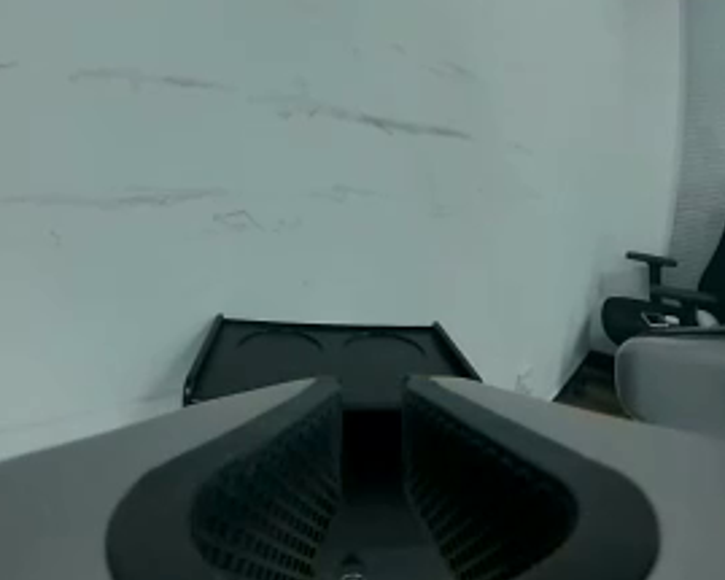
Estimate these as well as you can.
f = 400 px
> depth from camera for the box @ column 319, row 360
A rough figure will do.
37 centimeters.
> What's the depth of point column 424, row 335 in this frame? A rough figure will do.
43 centimeters.
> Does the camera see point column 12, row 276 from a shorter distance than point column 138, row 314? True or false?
True.
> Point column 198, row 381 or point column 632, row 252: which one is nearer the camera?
Point column 198, row 381.
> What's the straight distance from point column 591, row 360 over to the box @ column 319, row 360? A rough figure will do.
223 centimeters.
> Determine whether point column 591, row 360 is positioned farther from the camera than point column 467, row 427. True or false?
True.
